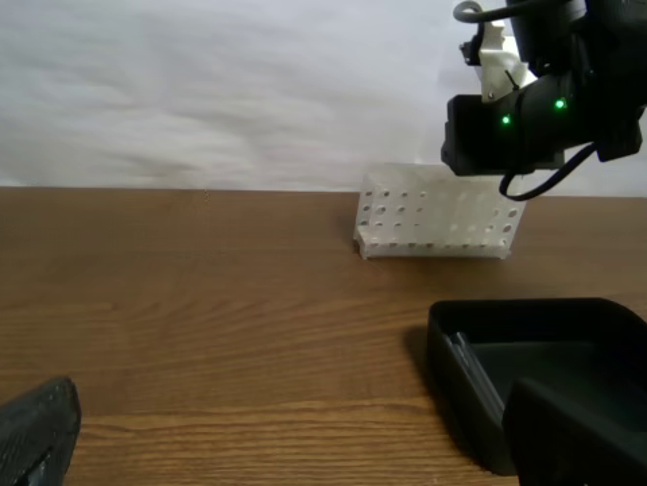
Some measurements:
Can you tell if the tray at (529, 313) is closer to the camera than the rack at (433, 215)? (yes/no) yes
Which has more distance from the camera: pixel (476, 204) or pixel (112, 170)? pixel (112, 170)
which of pixel (322, 143) and pixel (66, 27) does the camera see from farther away pixel (322, 143)
Between pixel (285, 215) and pixel (112, 170), how far is it in cm? 24.6
